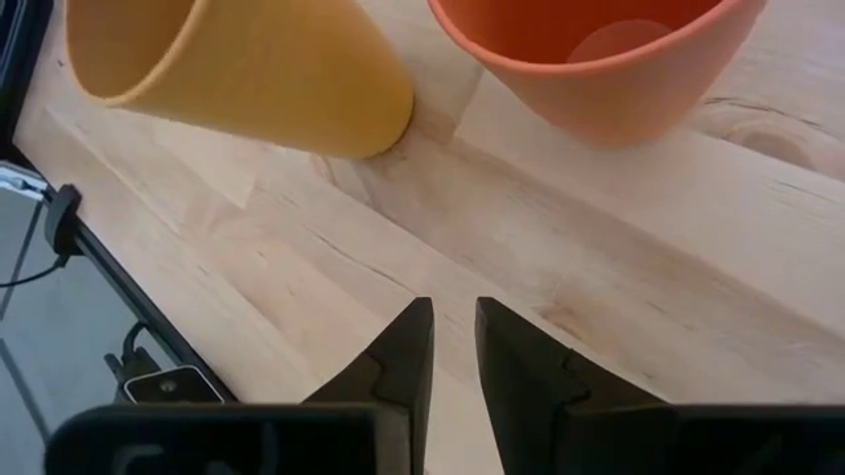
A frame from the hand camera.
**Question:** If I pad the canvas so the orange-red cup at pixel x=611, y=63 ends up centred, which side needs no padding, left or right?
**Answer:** left

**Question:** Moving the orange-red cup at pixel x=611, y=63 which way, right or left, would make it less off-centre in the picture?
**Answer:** left

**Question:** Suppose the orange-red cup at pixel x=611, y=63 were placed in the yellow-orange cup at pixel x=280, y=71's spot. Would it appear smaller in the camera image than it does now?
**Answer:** yes

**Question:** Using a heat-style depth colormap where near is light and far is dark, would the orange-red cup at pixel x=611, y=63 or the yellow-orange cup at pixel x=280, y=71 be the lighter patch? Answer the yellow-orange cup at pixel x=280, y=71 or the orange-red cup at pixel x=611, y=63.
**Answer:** the orange-red cup

